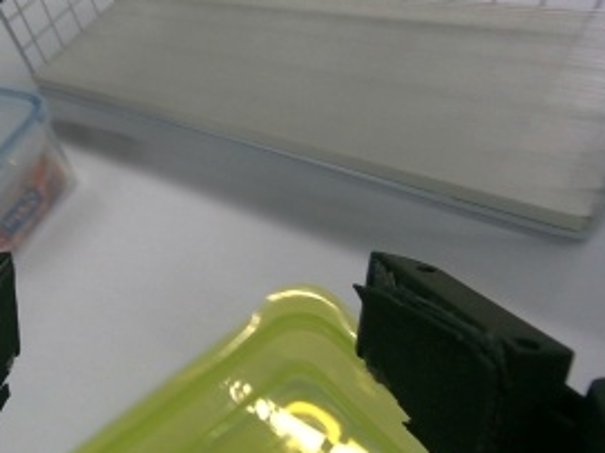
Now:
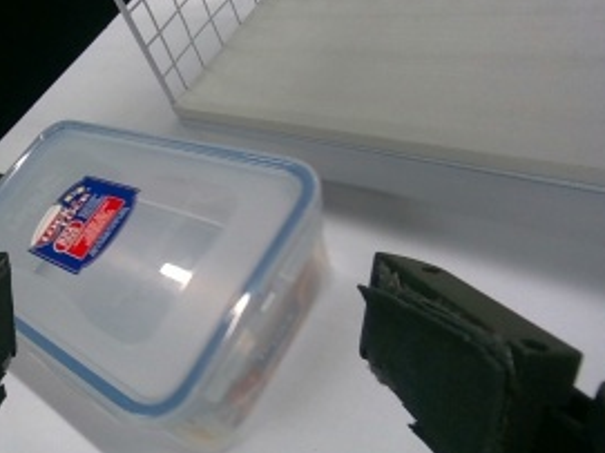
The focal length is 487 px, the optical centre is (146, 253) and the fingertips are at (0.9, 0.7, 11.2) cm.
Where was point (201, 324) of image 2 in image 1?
out of view
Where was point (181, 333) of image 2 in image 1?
out of view
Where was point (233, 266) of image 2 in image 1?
out of view
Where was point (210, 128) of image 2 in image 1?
[60, 96]
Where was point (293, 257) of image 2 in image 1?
[19, 151]
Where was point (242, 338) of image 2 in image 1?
out of view
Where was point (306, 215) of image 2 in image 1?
[32, 126]
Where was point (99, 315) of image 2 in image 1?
out of view
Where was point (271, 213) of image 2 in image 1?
[11, 125]
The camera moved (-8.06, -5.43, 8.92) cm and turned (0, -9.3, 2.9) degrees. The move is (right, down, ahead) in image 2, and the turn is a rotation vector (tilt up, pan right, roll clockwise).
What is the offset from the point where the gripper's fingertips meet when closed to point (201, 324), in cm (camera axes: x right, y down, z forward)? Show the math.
Same point in image 1: out of view, so can't triangulate
Depth by eye ≈ 17.6 cm
Right of the camera = (x - centre x) × depth / focal length = (201 - 146) × 17.6 / 487 = 2.0 cm
Down from the camera = (y - centre y) × depth / focal length = (324 - 253) × 17.6 / 487 = 2.6 cm
From the fingertips = (right, down, depth) - fingertips = (2.0, 2.6, 17.6) - (0.9, 0.7, 11.2) = (1.1, 1.9, 6.4) cm
If I closed now, would that point be between the fingertips? no
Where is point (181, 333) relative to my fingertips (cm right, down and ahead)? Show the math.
Same point in image 1: out of view, so can't triangulate
Depth by eye ≈ 17.7 cm
Right of the camera = (x - centre x) × depth / focal length = (181 - 146) × 17.7 / 487 = 1.3 cm
Down from the camera = (y - centre y) × depth / focal length = (333 - 253) × 17.7 / 487 = 2.9 cm
From the fingertips = (right, down, depth) - fingertips = (1.3, 2.9, 17.7) - (0.9, 0.7, 11.2) = (0.4, 2.2, 6.5) cm
If I closed now, would that point be between the fingertips? no
